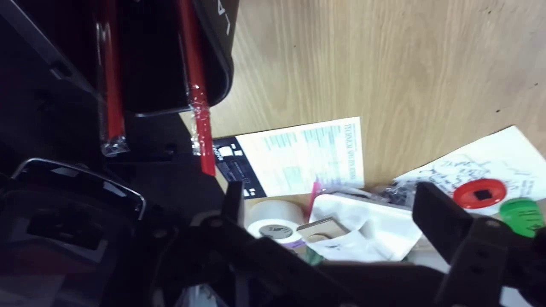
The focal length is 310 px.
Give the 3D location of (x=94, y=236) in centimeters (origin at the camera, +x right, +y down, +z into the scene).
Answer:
(-79.0, 36.2, 138.9)

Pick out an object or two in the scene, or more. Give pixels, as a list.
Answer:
- clear film [115,147]

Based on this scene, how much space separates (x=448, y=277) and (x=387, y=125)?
1.562ft

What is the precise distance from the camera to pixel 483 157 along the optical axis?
1.880ft

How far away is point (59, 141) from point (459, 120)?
2171mm

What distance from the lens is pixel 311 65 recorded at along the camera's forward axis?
17.31 inches

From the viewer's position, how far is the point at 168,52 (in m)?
0.289

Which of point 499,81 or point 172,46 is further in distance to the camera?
point 499,81

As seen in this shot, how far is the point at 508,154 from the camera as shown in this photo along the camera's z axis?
22.11 inches

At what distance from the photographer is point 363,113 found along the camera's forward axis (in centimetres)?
50.7

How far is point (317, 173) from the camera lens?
0.650 metres

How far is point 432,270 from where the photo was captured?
94 millimetres

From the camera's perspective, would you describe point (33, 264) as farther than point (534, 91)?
Yes

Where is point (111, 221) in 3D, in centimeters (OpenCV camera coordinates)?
(-73.7, 30.2, 143.4)

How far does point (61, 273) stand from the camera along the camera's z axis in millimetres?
1321

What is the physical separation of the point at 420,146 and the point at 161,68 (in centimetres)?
46.2

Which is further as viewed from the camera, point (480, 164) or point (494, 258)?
point (480, 164)

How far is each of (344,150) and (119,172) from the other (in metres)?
1.845
